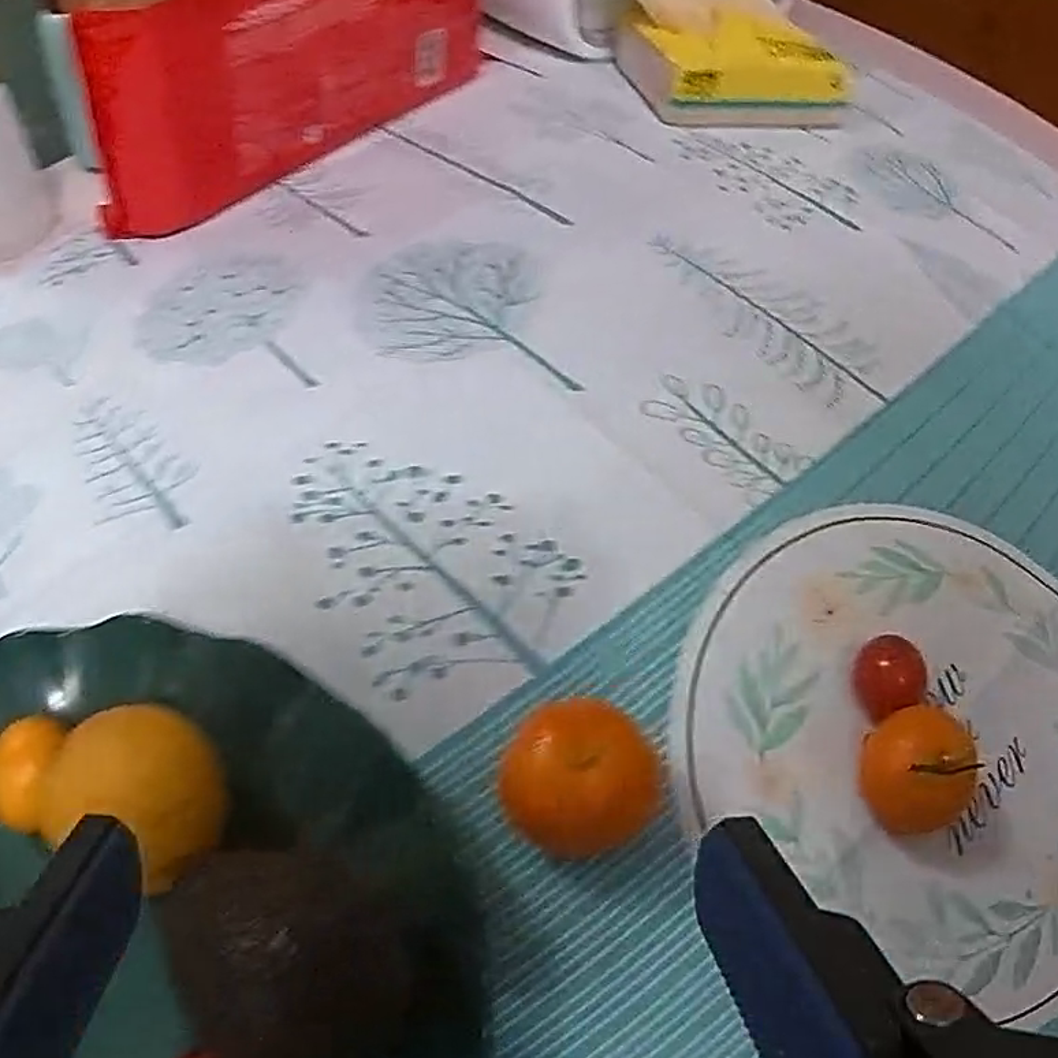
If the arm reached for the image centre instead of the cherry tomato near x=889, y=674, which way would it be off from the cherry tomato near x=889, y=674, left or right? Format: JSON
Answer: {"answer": "left"}
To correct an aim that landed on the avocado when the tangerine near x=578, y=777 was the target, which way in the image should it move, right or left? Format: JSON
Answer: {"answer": "right"}
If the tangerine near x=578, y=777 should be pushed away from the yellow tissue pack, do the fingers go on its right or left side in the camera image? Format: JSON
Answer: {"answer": "right"}
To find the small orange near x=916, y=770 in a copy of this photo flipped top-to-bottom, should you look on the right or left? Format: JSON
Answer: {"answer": "right"}
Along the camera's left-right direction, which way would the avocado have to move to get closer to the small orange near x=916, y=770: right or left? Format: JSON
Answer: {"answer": "right"}
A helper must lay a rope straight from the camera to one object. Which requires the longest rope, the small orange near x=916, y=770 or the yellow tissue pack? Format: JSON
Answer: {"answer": "the yellow tissue pack"}
